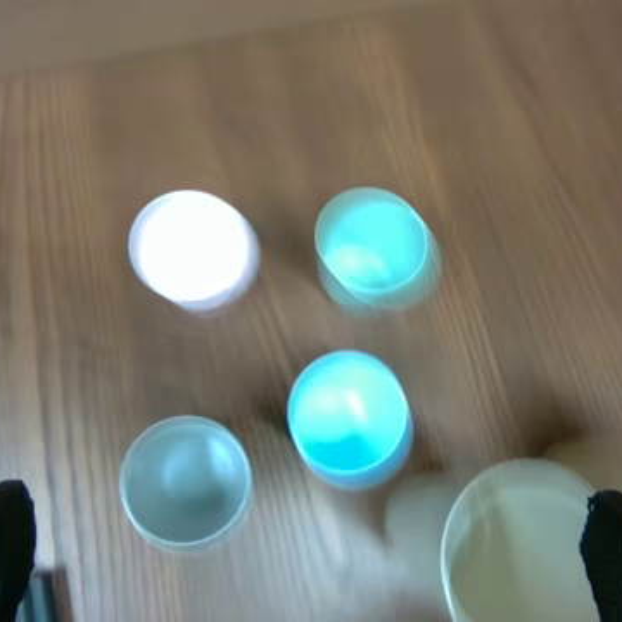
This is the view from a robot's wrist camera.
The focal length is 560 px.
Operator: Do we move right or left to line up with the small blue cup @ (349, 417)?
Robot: right
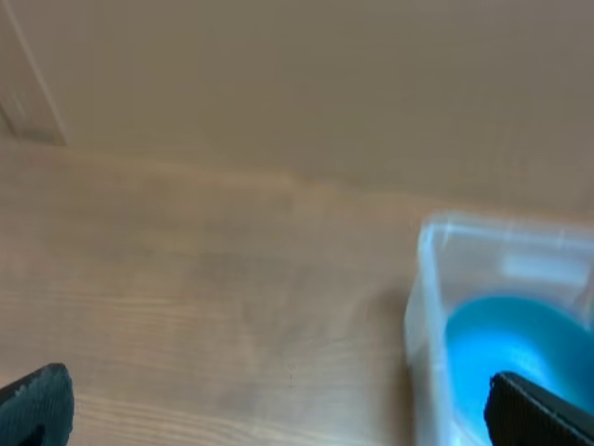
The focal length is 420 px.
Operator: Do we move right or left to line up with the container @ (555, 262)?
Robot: right
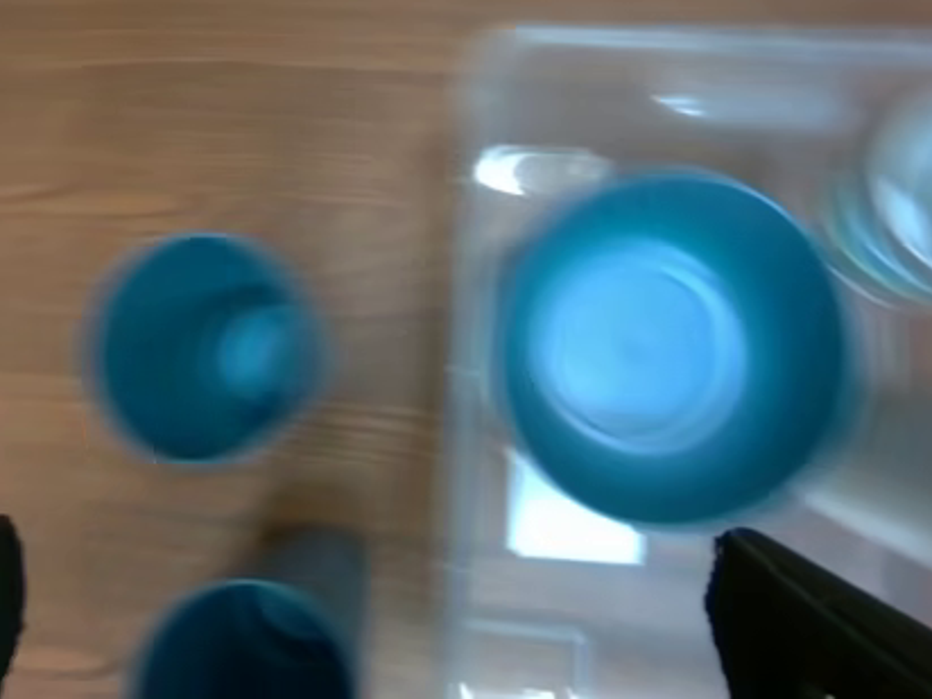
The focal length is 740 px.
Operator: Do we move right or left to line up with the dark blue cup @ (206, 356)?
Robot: left
